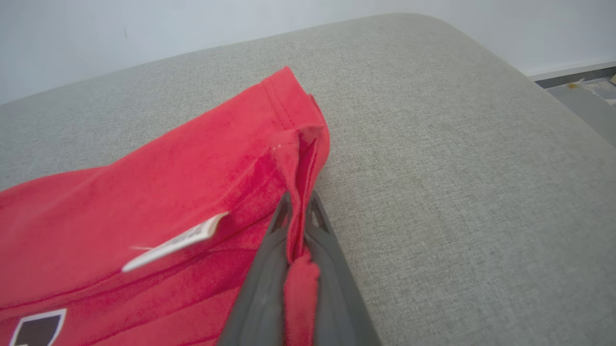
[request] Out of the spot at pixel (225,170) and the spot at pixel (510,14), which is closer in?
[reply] spot at pixel (225,170)
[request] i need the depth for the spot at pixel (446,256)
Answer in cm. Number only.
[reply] 11.5
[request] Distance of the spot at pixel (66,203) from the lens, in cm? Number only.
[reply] 14.6
